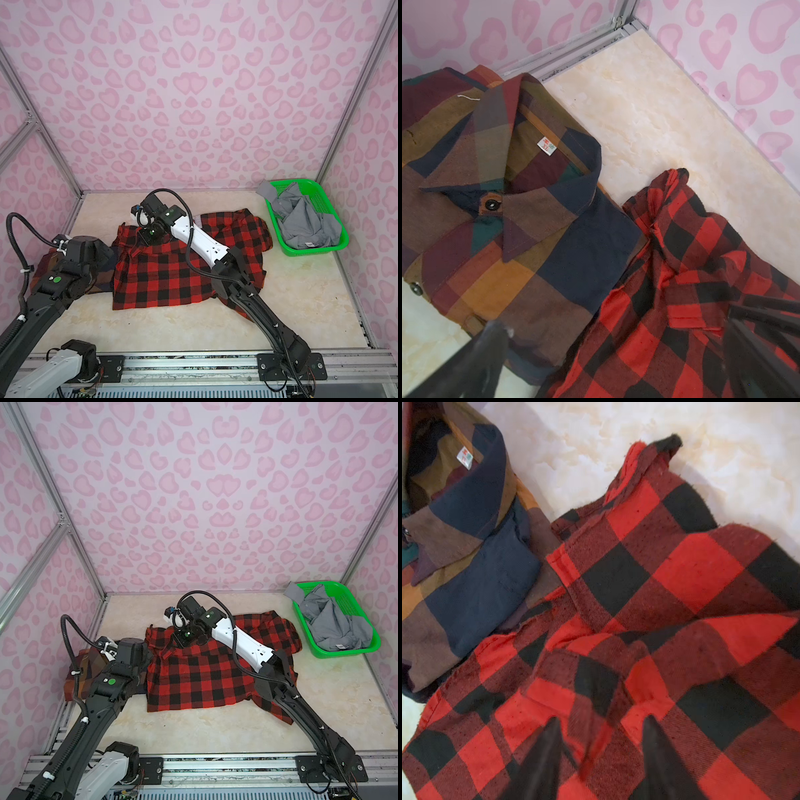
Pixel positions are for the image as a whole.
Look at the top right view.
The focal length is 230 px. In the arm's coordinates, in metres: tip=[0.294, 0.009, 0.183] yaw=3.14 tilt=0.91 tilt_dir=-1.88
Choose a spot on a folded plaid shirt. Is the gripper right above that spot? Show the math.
Folded plaid shirt: pixel (454, 197)
Going straight down, the gripper lands at: (557, 318)
Error right in the image ≈ -0.103 m
Error up in the image ≈ 0.099 m
Image right, in the arm's axes = (cos(yaw), sin(yaw)) = (cos(3.14), sin(3.14)) = (-1.000, 0.002)
Image up, in the arm's axes = (-sin(yaw), cos(yaw)) = (-0.002, -1.000)
Move = error right × image right + error up × image up = -0.103 × (-1.000, 0.002) + 0.099 × (-0.002, -1.000) = (0.103, -0.099) m
Goal = tip + move = (0.294, 0.009) + (0.103, -0.099) = (0.397, -0.090) m
Distance to move = √(0.103² + (-0.099)²) = 0.143 m
Lined up (within 0.02 m)? 0.143 ≥ 0.02, so no
